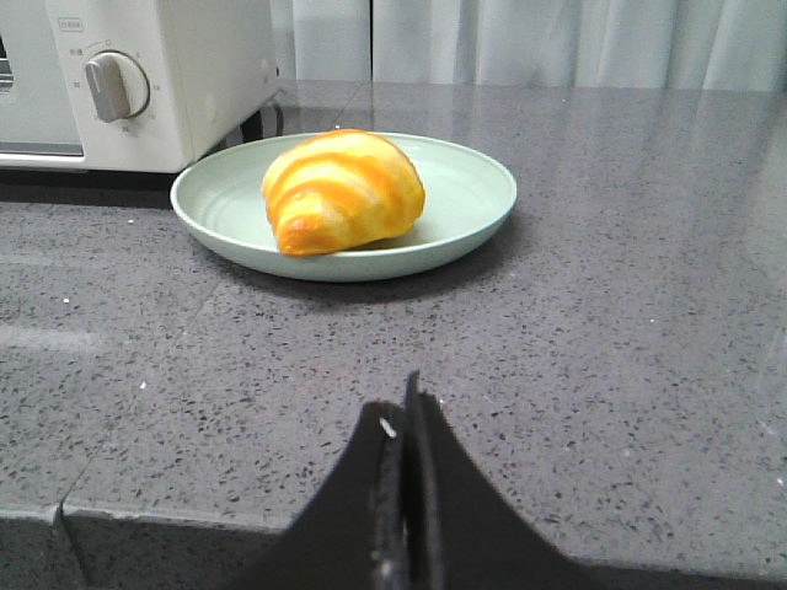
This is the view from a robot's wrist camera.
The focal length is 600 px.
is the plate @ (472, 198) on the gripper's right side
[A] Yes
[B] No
A
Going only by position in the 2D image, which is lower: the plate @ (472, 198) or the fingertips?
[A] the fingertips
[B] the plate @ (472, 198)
A
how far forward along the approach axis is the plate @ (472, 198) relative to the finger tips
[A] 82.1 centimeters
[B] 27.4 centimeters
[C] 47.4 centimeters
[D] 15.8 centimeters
B
